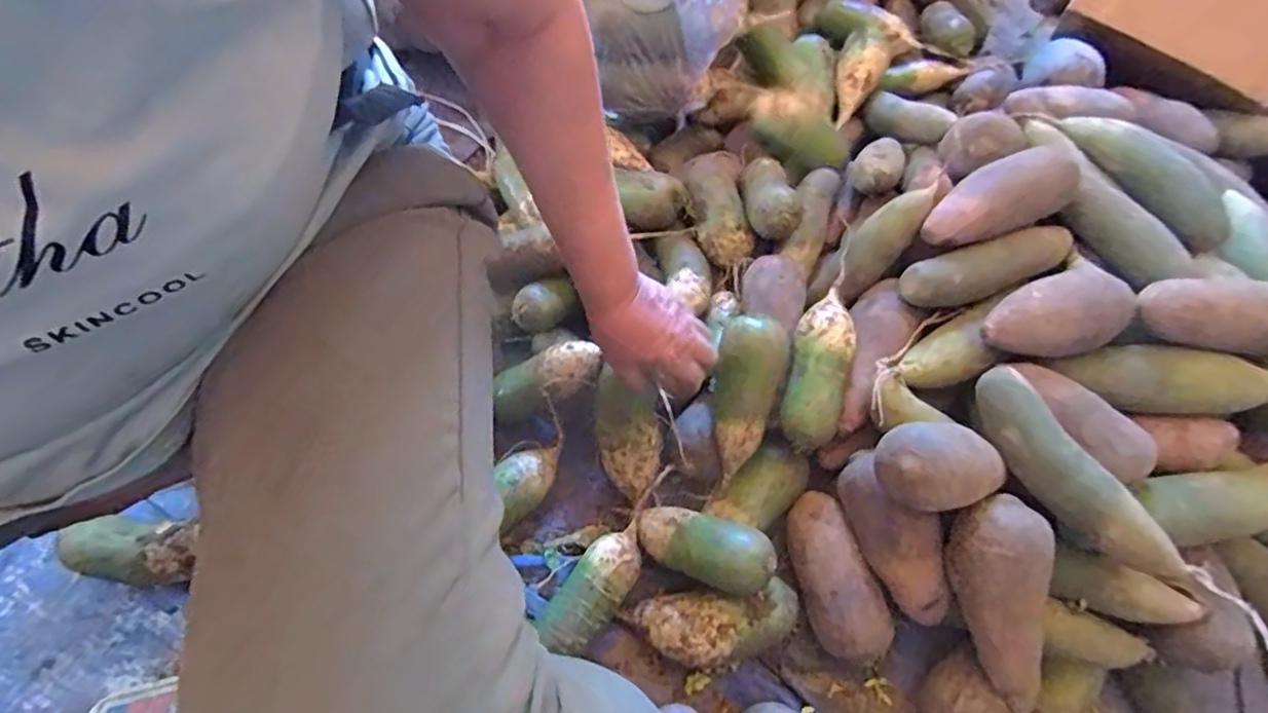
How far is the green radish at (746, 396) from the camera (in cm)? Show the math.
Edges: (764, 315), (724, 479)
Real span ~ 16.1 cm
Apparent span = sqrt((764 - 724)**2 + (479 - 315)**2) = 169 px
Focal length ~ 630 px
Depth = focal length * real span / apparent span = 630 * 16.1 / 169 = 60.0 cm
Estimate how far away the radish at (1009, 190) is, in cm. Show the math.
Edges: (920, 230), (1078, 166)
Real span ~ 16.8 cm
Apparent span = sqrt((1078 - 920)**2 + (230 - 166)**2) = 170 px
Depth = focal length * real span / apparent span = 630 * 16.8 / 170 = 62.3 cm
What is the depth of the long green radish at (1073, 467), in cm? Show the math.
Edges: (986, 371), (1178, 578)
Real span ~ 23.3 cm
Apparent span = sqrt((1178 - 986)**2 + (578 - 371)**2) = 282 px
Depth = focal length * real span / apparent span = 630 * 23.3 / 282 = 52.1 cm
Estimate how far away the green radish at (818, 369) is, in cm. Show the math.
Edges: (835, 289), (802, 451)
Real span ~ 16.2 cm
Apparent span = sqrt((835 - 802)**2 + (451 - 289)**2) = 165 px
Depth = focal length * real span / apparent span = 630 * 16.2 / 165 = 61.9 cm
